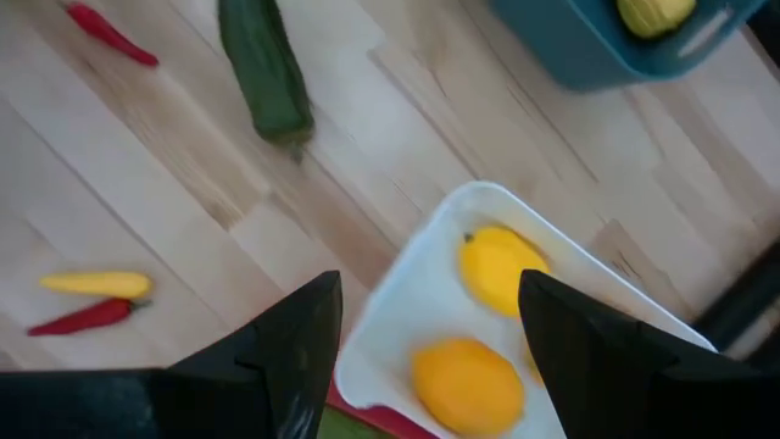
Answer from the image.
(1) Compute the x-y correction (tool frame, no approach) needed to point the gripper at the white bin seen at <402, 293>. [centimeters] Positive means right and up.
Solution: [-0.7, -8.9]
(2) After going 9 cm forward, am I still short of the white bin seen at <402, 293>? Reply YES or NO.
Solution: YES
